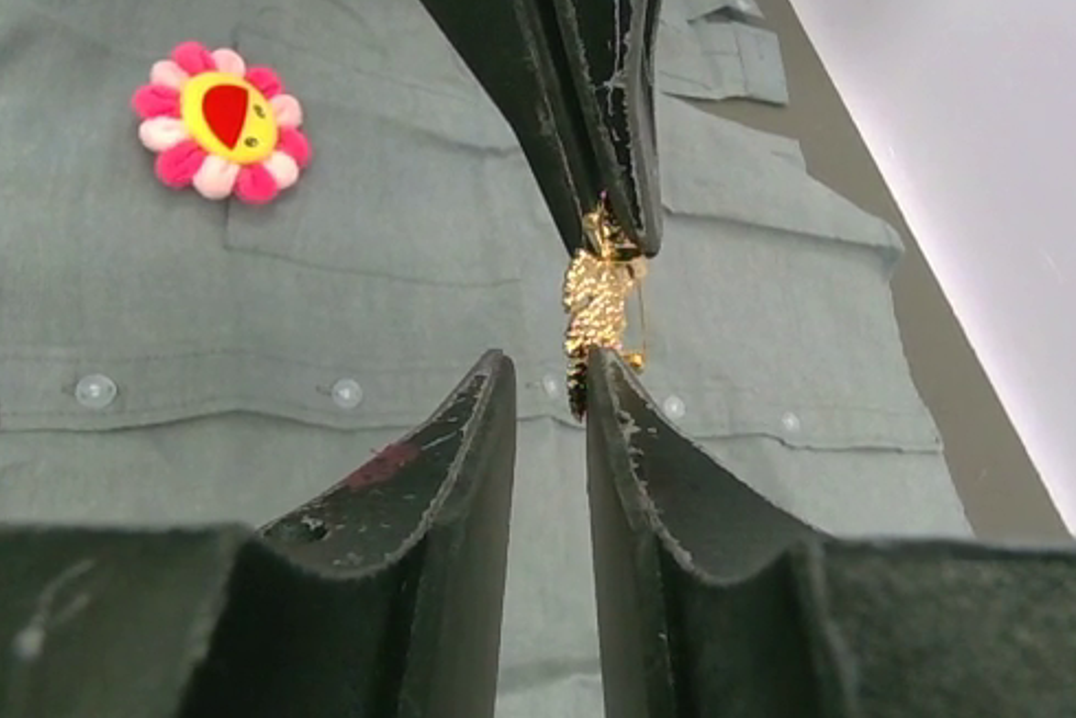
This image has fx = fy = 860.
Question: For my lab report, what is the width of the round plush flower brooch at pixel (222, 121)?
Answer: About 6.9 cm.

Question: How do the garment and the round plush flower brooch at pixel (222, 121) compare, which is closer to the camera?
Answer: The garment, by the look of it.

Question: Find the distance between the round plush flower brooch at pixel (222, 121) and the small gold glittery brooch at pixel (607, 271).
Answer: I get 23.9 cm.

